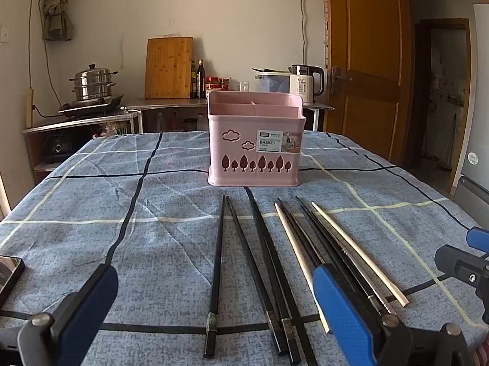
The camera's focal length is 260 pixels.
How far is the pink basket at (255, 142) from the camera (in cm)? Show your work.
Real span ≈ 13.8 cm
Opposite edges: (209, 138), (301, 138)
Span in the image = 301 - 209 = 92 px
Distance from the camera = focal length × real span / span in the image = 260 × 13.8 / 92 = 39.0 cm
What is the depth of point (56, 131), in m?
1.327
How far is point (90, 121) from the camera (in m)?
1.179
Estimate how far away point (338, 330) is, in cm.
7.6
